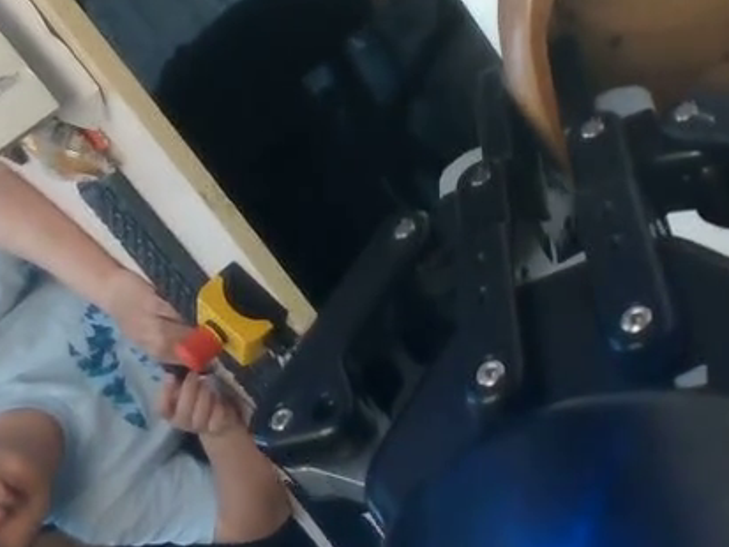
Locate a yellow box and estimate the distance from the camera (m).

(235, 320), 1.05 meters

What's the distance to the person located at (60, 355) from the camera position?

It's 1.54 meters away.

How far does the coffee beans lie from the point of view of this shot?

The camera can't see the coffee beans from here.

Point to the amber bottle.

The camera can't see the amber bottle from here.

